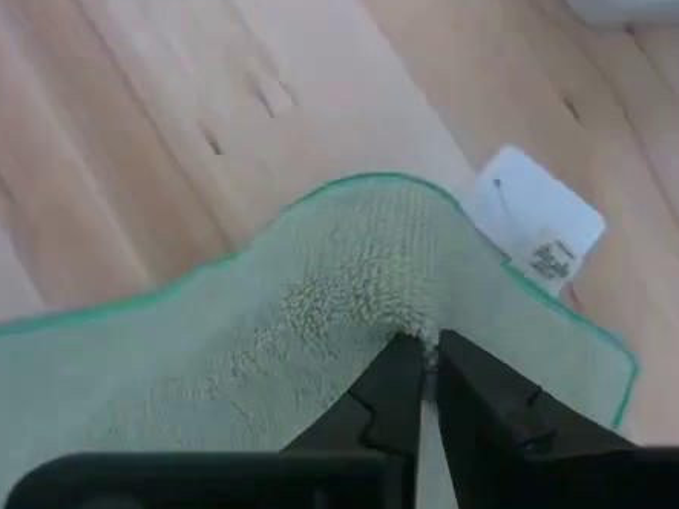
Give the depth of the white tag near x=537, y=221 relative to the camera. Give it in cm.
18.3 cm.
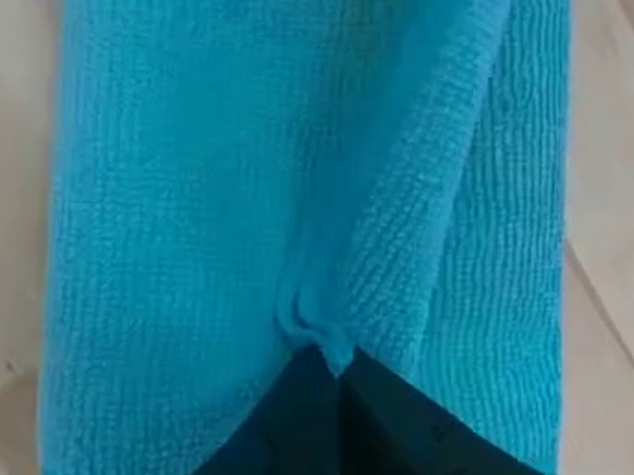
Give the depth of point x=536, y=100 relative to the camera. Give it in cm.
14.3 cm.
